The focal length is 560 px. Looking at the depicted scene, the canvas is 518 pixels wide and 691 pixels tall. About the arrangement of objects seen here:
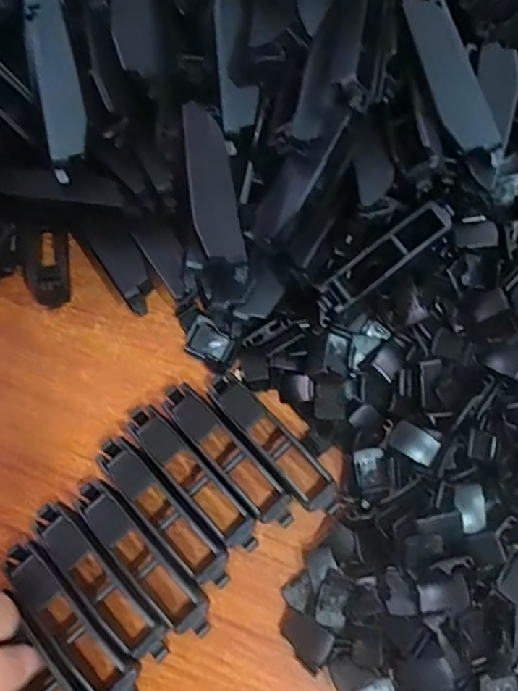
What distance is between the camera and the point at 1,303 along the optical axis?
27.6 cm

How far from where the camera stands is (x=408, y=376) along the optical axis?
0.773 ft

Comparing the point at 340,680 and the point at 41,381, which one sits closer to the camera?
the point at 340,680

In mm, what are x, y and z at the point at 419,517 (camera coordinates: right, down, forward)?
(65, 70, 225)

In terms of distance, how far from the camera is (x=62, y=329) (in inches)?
10.69

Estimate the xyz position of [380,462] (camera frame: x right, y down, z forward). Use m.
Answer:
(0.051, 0.049, 0.234)

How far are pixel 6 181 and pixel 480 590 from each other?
269 mm

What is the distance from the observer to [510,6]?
0.251 meters

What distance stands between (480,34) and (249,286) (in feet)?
0.505

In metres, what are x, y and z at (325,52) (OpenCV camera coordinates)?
(0.028, -0.121, 0.230)

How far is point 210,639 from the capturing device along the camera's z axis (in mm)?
229

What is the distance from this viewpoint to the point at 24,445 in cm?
25.6

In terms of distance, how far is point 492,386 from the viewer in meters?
0.233

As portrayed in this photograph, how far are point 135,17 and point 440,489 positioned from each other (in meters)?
0.239

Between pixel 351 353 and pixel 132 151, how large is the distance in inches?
5.30

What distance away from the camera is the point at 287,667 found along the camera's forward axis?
0.225 m

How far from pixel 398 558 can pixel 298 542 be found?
0.140ft

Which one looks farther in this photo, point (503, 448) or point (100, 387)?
point (100, 387)

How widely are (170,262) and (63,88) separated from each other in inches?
3.50

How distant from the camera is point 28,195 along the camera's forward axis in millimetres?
250
